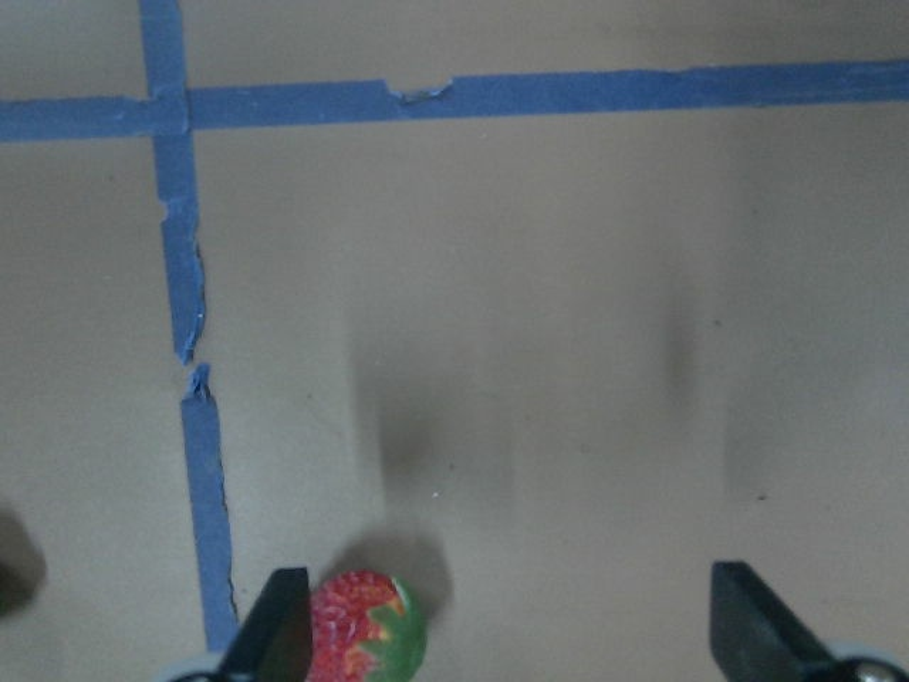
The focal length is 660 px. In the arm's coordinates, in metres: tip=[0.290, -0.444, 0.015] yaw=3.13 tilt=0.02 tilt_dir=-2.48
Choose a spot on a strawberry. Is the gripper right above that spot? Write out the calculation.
Strawberry: at (367, 618)
Where the gripper would land: (500, 545)
Offset right in the picture ≈ -0.035 m
Offset up in the picture ≈ -0.009 m
Picture right, in the arm's axes = (cos(yaw), sin(yaw)) = (cos(3.13), sin(3.13)) = (-1.000, 0.012)
Picture up, in the arm's axes = (-sin(yaw), cos(yaw)) = (-0.012, -1.000)
Move = offset right × picture right + offset up × picture up = -0.035 × (-1.000, 0.012) + (-0.009) × (-0.012, -1.000) = (0.035, 0.009) m
New position = tip + move = (0.290, -0.444) + (0.035, 0.009) = (0.325, -0.435) m
Length of the move = √(0.035² + 0.009²) = 0.036 m
Lined up (within 0.02 m)? 0.036 ≥ 0.02, so no
